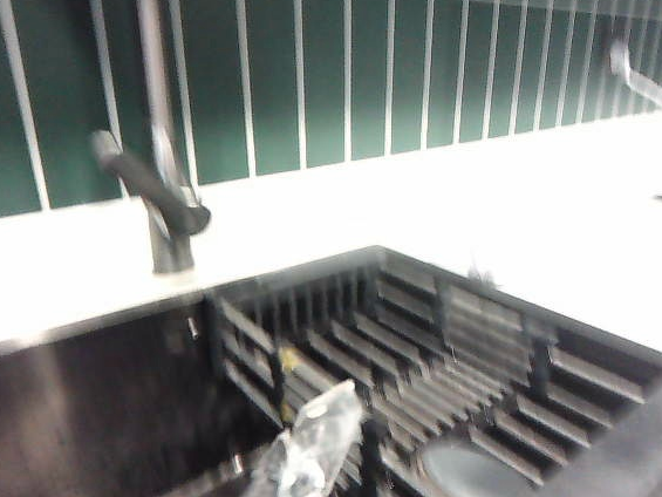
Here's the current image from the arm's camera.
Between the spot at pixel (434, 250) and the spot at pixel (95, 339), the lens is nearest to the spot at pixel (95, 339).
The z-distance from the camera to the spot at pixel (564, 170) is 1.027 m.
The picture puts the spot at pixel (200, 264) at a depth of 0.585 m.
